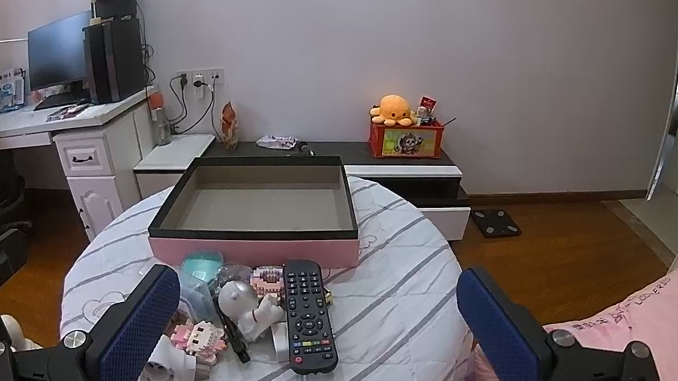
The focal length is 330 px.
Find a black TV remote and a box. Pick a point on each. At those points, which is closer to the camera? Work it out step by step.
Black TV remote: at (309, 327), depth ≈ 30.4 cm
Box: at (261, 210), depth ≈ 54.4 cm
Comparison: 30.4 < 54.4
Closer to the camera: black TV remote
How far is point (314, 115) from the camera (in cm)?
165.0
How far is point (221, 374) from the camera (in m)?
0.28
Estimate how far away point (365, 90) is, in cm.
159.8
